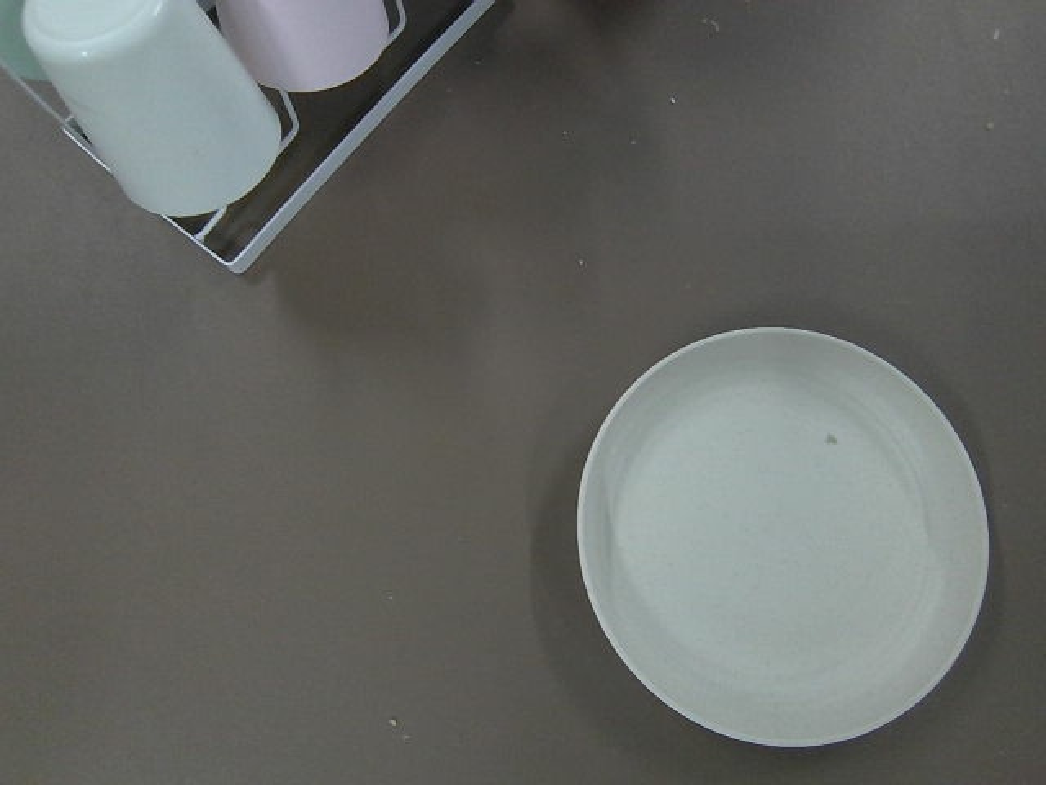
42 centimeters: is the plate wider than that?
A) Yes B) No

B

